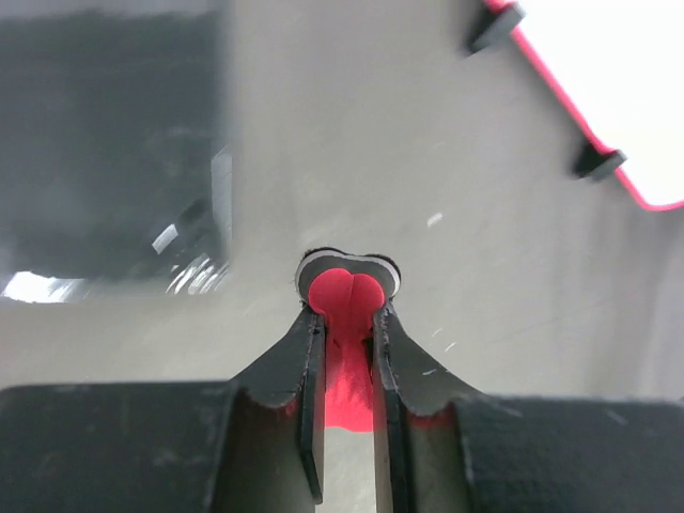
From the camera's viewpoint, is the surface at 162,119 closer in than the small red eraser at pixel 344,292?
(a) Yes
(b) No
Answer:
(b)
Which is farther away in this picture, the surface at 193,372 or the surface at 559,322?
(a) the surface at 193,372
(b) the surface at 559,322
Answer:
(b)
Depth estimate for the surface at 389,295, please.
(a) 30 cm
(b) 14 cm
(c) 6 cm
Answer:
(b)
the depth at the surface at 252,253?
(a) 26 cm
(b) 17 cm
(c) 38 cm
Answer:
(a)
